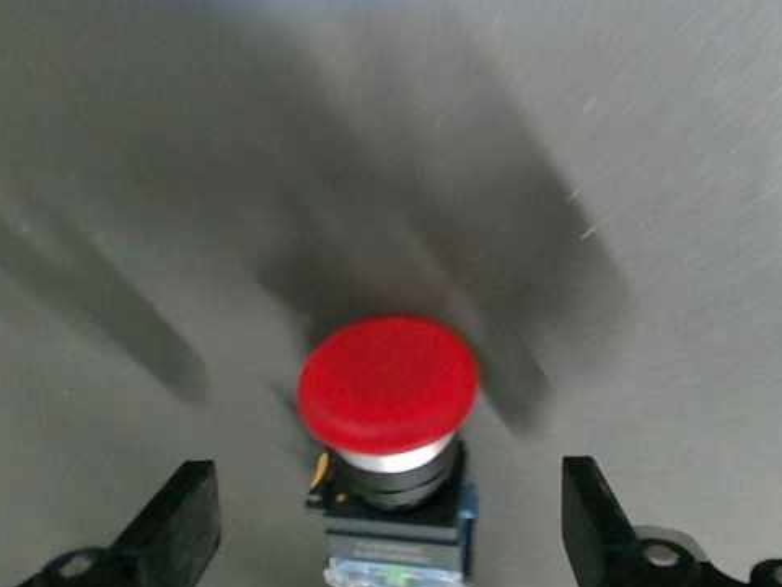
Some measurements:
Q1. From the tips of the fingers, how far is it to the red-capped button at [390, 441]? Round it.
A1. 0.05 m

